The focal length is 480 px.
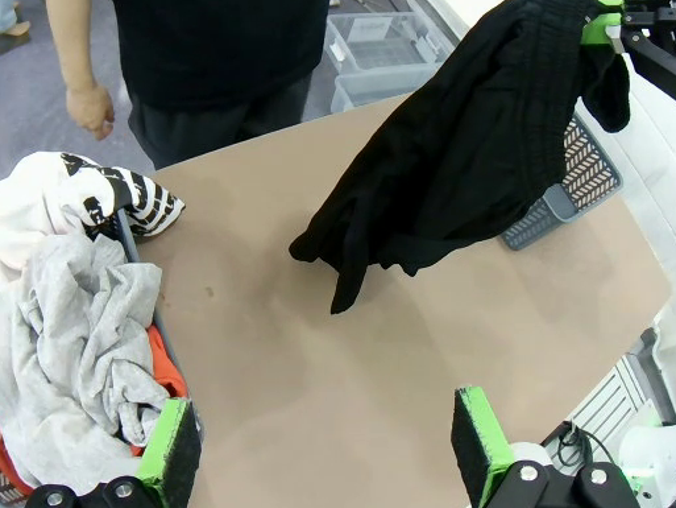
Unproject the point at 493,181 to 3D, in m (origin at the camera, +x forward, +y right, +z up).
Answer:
(0.319, 0.109, 0.050)

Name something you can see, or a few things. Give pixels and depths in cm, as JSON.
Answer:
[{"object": "bottoms", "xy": [456, 185], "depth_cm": 33.6}]

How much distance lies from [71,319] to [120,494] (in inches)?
12.30

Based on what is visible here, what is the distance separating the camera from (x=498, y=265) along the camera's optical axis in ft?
2.336

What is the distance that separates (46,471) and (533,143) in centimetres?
45.1

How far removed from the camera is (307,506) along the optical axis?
1.647ft

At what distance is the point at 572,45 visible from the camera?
0.797 ft

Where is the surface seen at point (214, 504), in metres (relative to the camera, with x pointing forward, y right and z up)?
(0.474, -0.138, -0.283)

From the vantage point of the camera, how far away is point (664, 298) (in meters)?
0.817

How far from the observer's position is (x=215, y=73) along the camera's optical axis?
0.704 meters

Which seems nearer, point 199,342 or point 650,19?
point 650,19

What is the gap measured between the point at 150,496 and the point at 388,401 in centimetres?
52.2

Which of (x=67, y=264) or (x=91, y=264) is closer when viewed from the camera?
(x=67, y=264)

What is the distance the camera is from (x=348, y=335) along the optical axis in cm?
60.1

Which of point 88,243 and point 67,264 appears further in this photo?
point 88,243

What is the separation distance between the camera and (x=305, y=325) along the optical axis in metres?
0.590

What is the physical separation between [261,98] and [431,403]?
61.6cm

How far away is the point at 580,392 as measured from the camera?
66.8 cm
